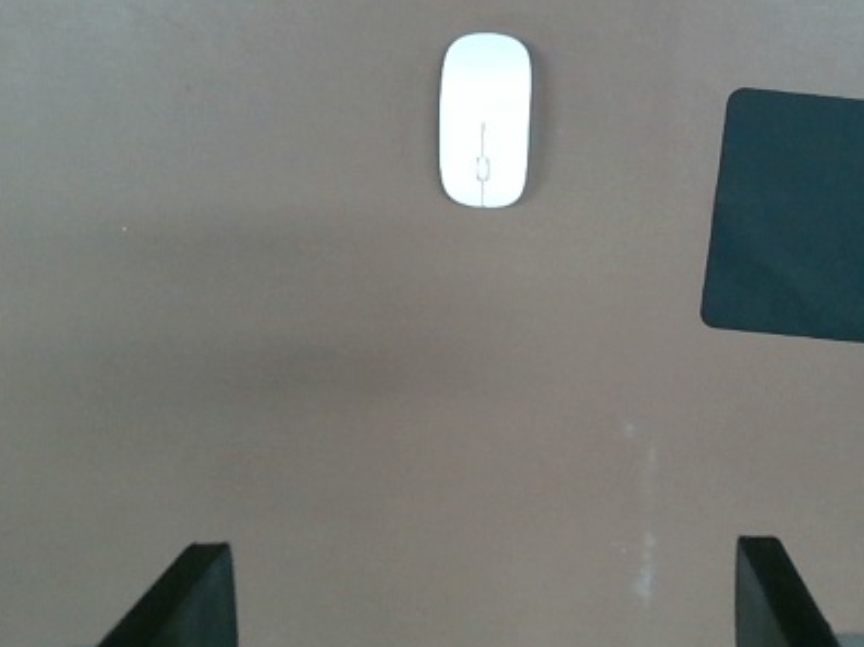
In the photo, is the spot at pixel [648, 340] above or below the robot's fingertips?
In the photo, the spot at pixel [648, 340] is above the robot's fingertips.

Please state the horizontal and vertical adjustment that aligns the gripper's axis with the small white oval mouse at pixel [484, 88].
Shift 2.8 centimetres left and 12.2 centimetres up.

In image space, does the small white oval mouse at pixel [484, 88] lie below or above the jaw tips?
The small white oval mouse at pixel [484, 88] appears above the jaw tips in the shot.

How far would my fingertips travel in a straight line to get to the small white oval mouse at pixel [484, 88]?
Estimated at 40.8 centimetres.

